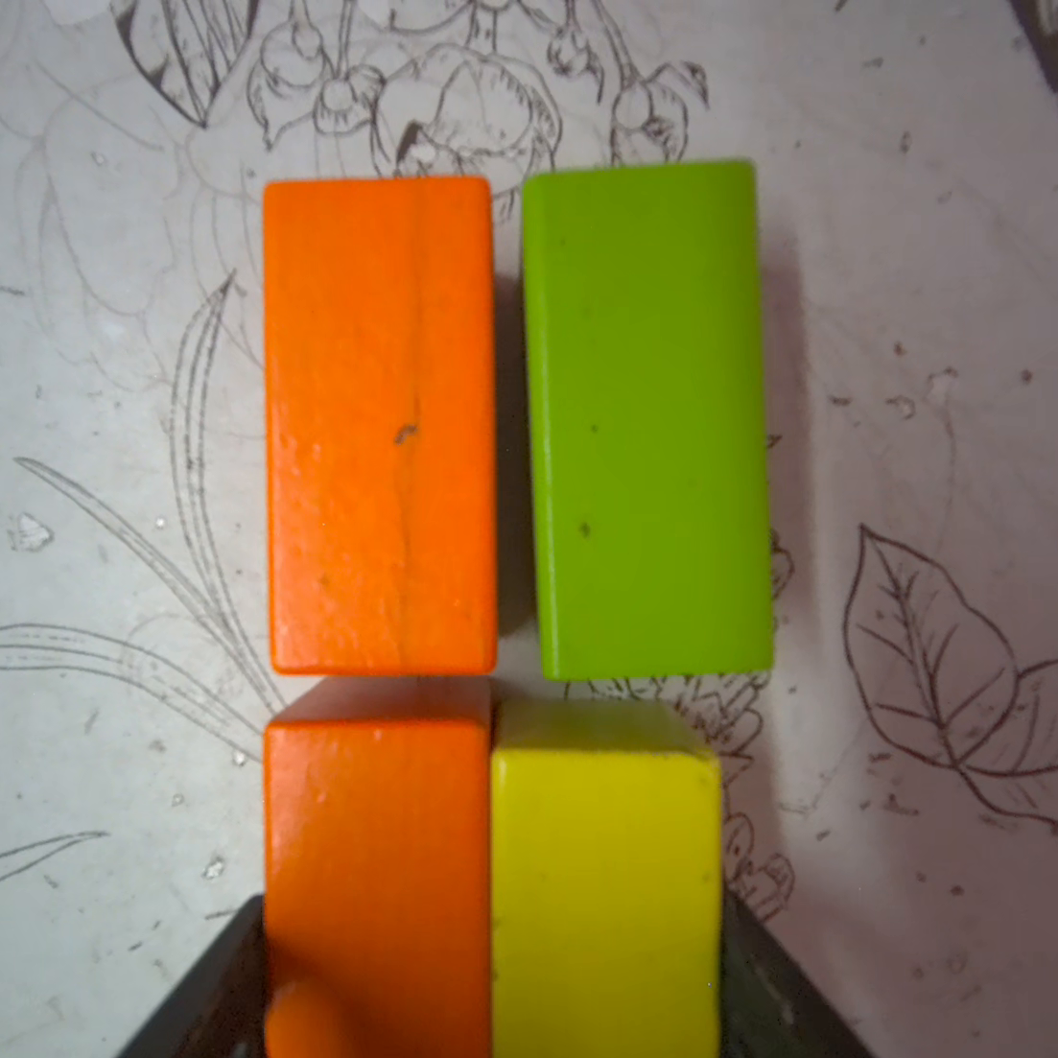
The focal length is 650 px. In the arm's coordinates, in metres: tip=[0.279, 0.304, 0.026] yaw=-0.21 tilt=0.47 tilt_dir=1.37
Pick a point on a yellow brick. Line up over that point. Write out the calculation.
Yellow brick: pixel (605, 773)
Spot straight below the gripper: (493, 934)
Error right in the image: about 0.014 m
Error up in the image: about 0.025 m
Image right, in the arm's axes = (cos(yaw), sin(yaw)) = (cos(-0.21), sin(-0.21)) = (0.978, -0.208)
Image up, in the arm's axes = (-sin(yaw), cos(yaw)) = (0.208, 0.978)
Move = error right * image right + error up * image up = 0.014 * (0.978, -0.208) + 0.025 * (0.208, 0.978) = (0.019, 0.022) m
New position = tip + move = (0.279, 0.304) + (0.019, 0.022) = (0.298, 0.326) m
Length of the move = sqrt(0.019^2 + 0.022^2) = 0.029 m
Lined up before the move (within 0.02 m)? 0.029 >= 0.02, so no
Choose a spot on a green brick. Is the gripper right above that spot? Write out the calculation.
Green brick: pixel (644, 281)
Spot straight below the gripper: (493, 934)
Error right in the image: about 0.018 m
Error up in the image: about 0.084 m
Image right, in the arm's axes = (cos(yaw), sin(yaw)) = (cos(-0.21), sin(-0.21)) = (0.978, -0.208)
Image up, in the arm's axes = (-sin(yaw), cos(yaw)) = (0.208, 0.978)
Move = error right * image right + error up * image up = 0.018 * (0.978, -0.208) + 0.084 * (0.208, 0.978) = (0.035, 0.078) m
New position = tip + move = (0.279, 0.304) + (0.035, 0.078) = (0.314, 0.382) m
Length of the move = sqrt(0.035^2 + 0.078^2) = 0.085 m
Lined up (within 0.02 m)? 0.085 >= 0.02, so no
